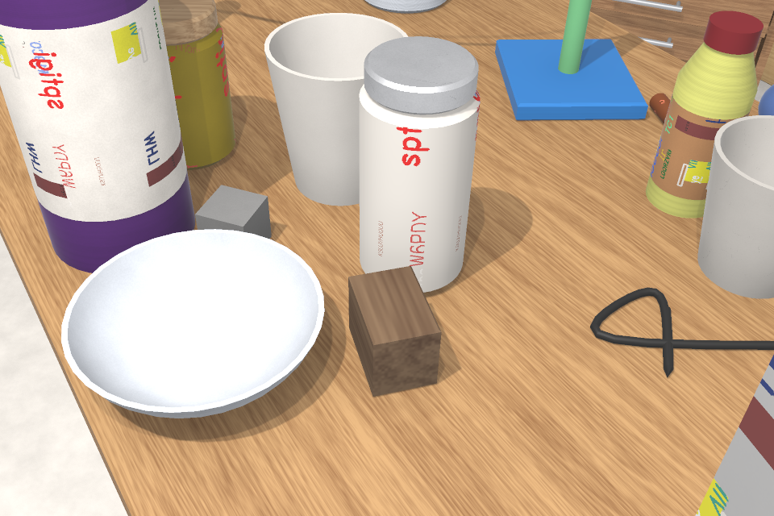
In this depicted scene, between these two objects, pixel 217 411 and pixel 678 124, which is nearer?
pixel 217 411

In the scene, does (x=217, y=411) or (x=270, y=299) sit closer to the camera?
(x=217, y=411)

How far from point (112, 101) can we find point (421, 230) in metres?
0.173

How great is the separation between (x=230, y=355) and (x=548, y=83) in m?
0.348

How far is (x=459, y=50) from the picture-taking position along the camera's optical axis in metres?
0.419

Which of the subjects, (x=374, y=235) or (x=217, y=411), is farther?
(x=374, y=235)

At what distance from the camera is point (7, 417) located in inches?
56.69

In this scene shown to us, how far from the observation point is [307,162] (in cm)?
52.2

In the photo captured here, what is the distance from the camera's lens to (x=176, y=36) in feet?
1.648

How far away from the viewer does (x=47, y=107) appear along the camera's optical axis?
414mm

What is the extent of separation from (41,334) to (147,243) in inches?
49.69

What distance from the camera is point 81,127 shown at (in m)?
0.422

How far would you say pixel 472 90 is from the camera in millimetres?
407

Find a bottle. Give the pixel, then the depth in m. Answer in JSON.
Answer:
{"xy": [703, 110], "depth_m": 0.491}

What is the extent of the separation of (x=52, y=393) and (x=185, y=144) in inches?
42.93

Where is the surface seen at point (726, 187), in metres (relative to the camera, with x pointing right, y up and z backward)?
(0.185, 0.038, -0.448)

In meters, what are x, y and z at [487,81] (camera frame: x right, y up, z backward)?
(0.082, 0.144, -0.672)

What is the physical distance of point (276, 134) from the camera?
60.7 centimetres
